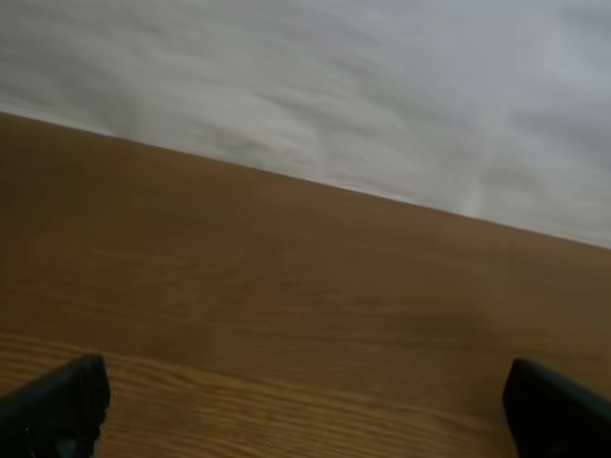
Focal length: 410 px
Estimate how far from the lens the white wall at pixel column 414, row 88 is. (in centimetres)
approximately 57.5 centimetres
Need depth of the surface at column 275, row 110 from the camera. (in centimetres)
approximately 59.9 centimetres
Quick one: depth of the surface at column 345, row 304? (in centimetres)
approximately 40.4 centimetres
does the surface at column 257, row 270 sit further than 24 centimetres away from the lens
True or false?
true
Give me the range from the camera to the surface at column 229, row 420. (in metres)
approximately 0.271 metres
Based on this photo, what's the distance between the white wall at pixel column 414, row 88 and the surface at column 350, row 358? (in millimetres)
approximately 398 millimetres
